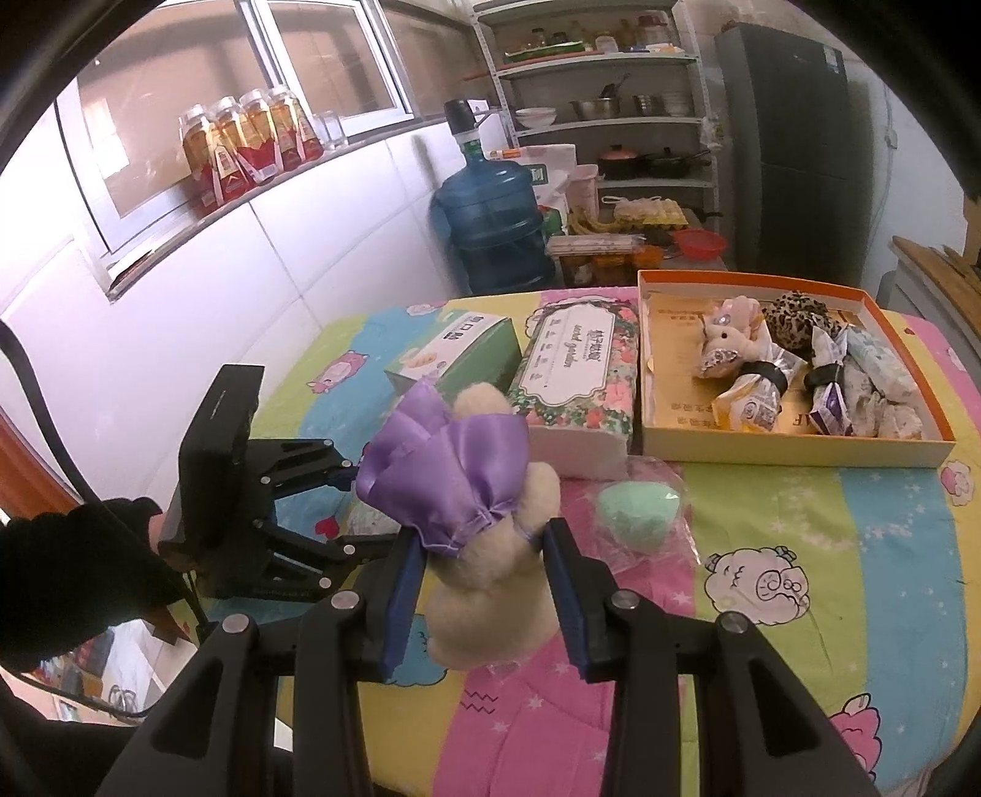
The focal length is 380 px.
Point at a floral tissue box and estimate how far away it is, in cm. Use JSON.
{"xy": [577, 381], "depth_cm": 23.1}
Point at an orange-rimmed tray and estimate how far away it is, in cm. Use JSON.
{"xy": [797, 445], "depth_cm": 18.4}
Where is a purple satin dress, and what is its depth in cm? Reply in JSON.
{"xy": [473, 485], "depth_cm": 11.1}
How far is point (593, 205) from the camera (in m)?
1.212
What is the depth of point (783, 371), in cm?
21.7
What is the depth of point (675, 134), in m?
1.373
